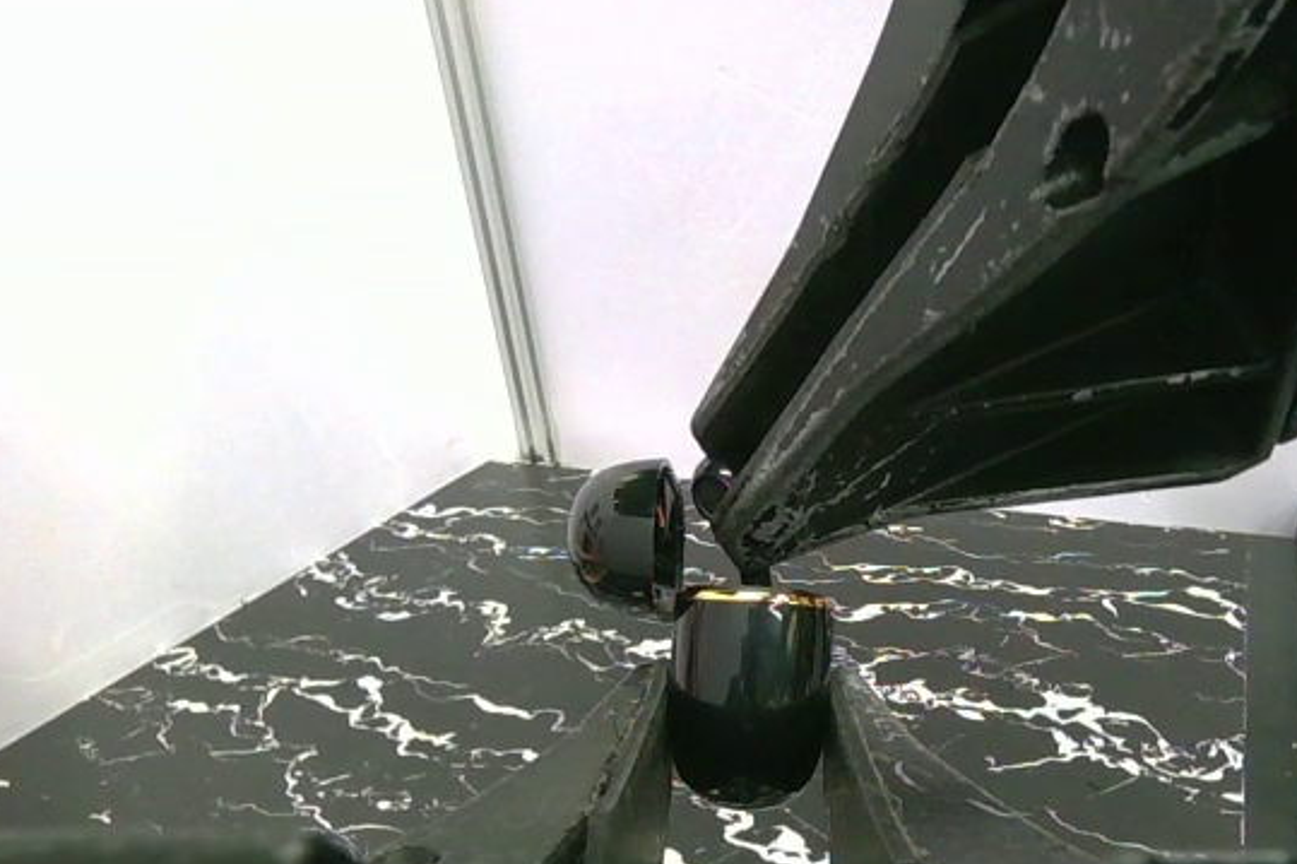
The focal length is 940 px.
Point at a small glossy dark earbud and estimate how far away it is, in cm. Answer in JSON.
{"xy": [626, 511], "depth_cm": 12.9}
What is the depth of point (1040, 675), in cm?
55.8
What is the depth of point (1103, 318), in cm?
12.2
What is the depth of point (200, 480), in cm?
68.8
